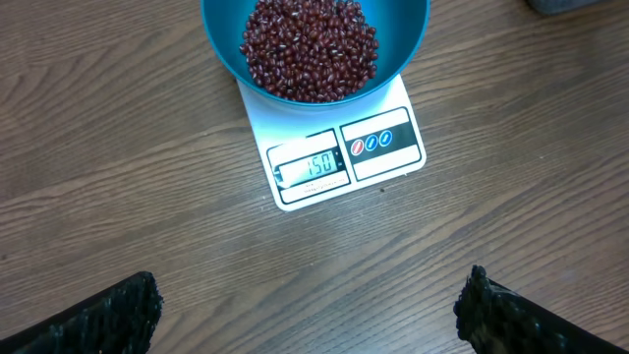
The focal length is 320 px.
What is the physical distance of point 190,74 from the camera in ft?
1.08

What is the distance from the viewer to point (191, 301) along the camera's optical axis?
30.6 centimetres

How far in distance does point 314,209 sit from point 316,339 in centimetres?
12.4

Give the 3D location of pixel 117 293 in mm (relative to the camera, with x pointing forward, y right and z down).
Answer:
(78, -49, 28)

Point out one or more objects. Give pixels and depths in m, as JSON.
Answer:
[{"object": "bare wooden table", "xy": [117, 147], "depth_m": 0.319}]

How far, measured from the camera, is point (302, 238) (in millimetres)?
314

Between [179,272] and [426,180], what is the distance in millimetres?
260

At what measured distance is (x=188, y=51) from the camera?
13.02 inches

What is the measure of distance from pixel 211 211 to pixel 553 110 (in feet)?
1.21

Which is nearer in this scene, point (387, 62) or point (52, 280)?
point (387, 62)

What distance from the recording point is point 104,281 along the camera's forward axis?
30.6 centimetres

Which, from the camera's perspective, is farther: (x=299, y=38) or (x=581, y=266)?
(x=581, y=266)

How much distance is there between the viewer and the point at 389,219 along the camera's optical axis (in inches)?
12.48

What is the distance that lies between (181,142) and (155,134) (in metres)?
0.03

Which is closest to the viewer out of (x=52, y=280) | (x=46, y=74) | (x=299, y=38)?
(x=299, y=38)

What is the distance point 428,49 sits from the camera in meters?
0.34

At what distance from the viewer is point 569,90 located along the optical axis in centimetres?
33.4

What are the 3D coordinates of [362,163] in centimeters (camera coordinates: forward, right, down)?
(30.5, 4.5, -1.4)
